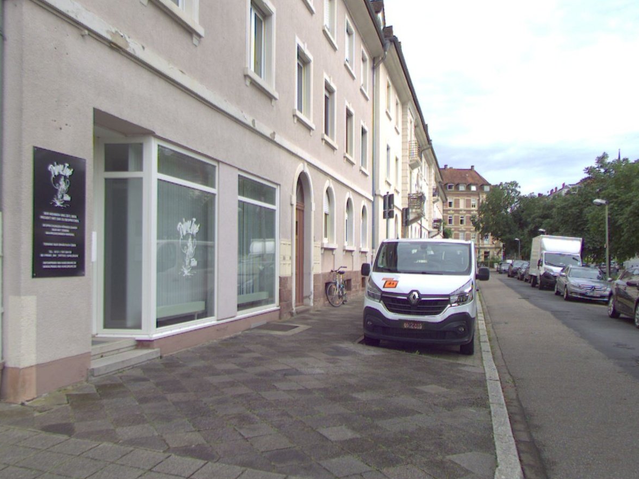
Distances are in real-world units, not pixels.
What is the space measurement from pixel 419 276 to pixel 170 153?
450 cm

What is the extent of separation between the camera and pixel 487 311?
55.4 ft

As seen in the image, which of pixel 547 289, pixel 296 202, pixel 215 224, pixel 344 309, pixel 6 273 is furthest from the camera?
pixel 547 289

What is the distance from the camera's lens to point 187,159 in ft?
28.9

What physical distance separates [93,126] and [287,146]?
19.6 ft

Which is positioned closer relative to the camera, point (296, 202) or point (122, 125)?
point (122, 125)

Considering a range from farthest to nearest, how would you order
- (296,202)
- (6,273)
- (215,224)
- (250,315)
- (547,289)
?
(547,289) → (296,202) → (250,315) → (215,224) → (6,273)

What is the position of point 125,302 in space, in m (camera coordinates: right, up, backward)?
(-2.77, -0.86, -7.43)

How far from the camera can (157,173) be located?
288 inches

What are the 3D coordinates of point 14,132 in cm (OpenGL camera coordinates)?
(-294, 99, -499)

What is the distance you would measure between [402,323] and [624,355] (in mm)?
3522

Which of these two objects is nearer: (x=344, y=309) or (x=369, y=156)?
(x=344, y=309)

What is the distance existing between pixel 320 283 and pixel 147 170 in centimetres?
856

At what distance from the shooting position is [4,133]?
5.04 meters

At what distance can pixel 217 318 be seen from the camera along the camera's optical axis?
29.6ft

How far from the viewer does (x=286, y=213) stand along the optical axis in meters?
12.4

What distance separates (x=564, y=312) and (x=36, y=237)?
49.0 ft

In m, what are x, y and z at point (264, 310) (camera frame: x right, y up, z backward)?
(-1.16, -1.41, -10.99)

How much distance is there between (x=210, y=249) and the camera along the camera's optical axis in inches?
360

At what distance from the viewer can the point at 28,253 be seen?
503cm

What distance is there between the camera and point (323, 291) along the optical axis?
1543 centimetres

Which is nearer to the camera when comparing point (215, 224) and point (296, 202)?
point (215, 224)

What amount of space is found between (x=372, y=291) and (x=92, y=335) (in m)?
4.61
